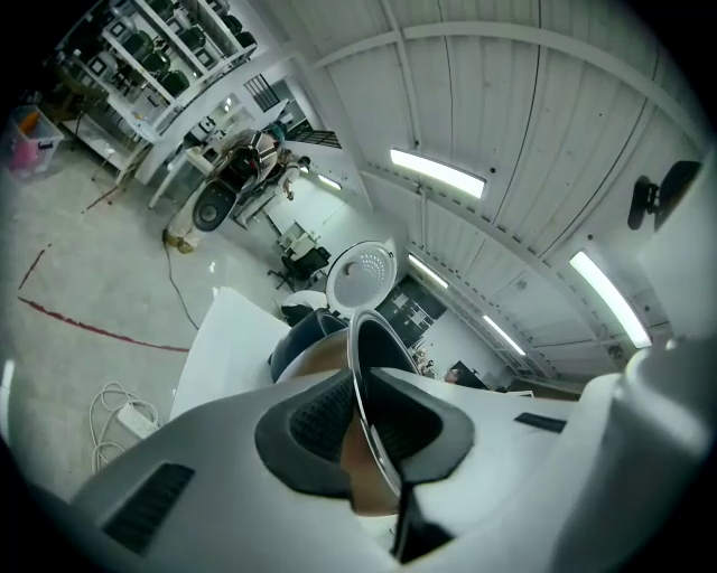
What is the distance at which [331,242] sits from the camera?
4.14 metres

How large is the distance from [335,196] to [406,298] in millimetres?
3731

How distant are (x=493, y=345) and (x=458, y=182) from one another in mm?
4499

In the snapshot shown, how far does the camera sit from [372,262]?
530 millimetres

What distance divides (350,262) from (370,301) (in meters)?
0.20

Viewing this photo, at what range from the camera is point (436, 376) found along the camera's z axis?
4146 mm

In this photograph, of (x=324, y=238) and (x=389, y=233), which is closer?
(x=389, y=233)

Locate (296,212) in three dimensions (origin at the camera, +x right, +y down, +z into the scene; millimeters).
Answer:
(-1878, -2200, 4620)

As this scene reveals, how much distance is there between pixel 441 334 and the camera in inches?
177.54

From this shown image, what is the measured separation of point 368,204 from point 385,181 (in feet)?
5.08

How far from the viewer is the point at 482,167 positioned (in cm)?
134.4

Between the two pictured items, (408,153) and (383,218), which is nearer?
(408,153)

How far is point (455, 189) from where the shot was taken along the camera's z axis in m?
1.90

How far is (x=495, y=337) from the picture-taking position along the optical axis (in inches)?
143.01

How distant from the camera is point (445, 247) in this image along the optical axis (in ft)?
10.53

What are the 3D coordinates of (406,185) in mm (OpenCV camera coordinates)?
(760, -1648, 2470)

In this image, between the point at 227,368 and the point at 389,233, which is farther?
the point at 389,233

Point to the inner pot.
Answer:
(379, 359)
